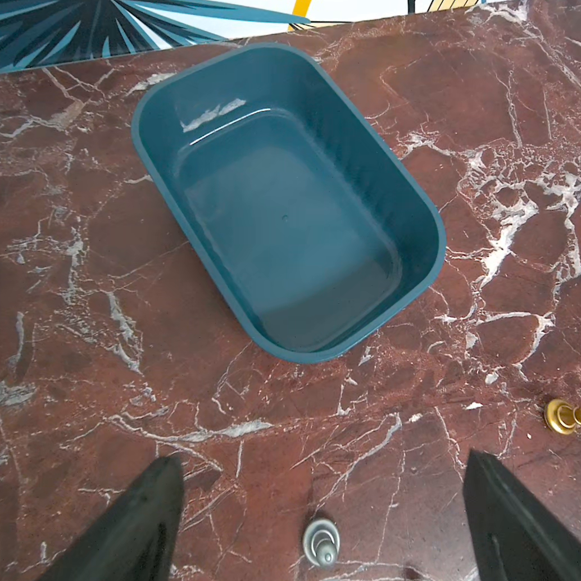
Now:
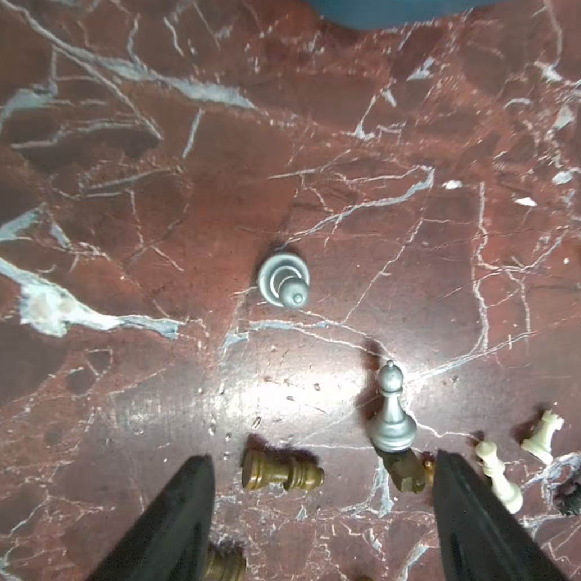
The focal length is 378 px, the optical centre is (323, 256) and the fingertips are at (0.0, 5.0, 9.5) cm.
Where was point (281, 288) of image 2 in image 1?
[318, 552]
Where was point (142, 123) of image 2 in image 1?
[209, 465]
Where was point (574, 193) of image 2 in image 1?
[506, 383]
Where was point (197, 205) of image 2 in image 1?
[251, 506]
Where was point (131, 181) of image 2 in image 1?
[208, 507]
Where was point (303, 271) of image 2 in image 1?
[332, 529]
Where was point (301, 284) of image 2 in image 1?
[328, 544]
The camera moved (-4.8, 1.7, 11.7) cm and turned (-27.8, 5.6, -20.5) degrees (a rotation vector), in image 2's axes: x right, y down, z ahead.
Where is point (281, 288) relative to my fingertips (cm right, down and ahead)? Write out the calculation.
Same point in image 1: (318, 552)
Lens distortion: small, but non-square pixels can throw off triangulation
Depth by eye: about 17.9 cm
Right of the camera = (x - centre x) * depth / focal length = (281 - 323) * 17.9 / 378 = -2.0 cm
Down from the camera = (y - centre y) * depth / focal length = (288 - 256) * 17.9 / 378 = 1.5 cm
Offset = (right, down, depth) - fingertips = (-2.0, 1.5, 17.9) - (0.0, 5.0, 9.5) = (-2.0, -3.5, 8.4) cm
Between the fingers? no
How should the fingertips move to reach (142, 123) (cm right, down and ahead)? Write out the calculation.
Same point in image 1: (209, 465)
Lens distortion: small, but non-square pixels can throw off triangulation
Depth by eye: about 16.4 cm
Right of the camera: about -7.9 cm
Down from the camera: about -5.4 cm
Offset = (right, down, depth) - fingertips = (-7.9, -5.4, 16.4) - (0.0, 5.0, 9.5) = (-7.9, -10.4, 6.9) cm
Between the fingers? no
